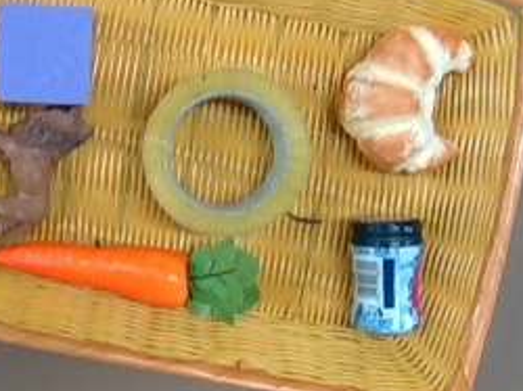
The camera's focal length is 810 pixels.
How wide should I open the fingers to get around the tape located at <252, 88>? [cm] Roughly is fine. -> 11
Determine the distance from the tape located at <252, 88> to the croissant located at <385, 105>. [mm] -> 88
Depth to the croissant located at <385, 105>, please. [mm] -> 528
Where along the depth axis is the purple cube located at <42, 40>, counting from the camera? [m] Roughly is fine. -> 0.50
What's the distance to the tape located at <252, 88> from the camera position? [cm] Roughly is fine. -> 53
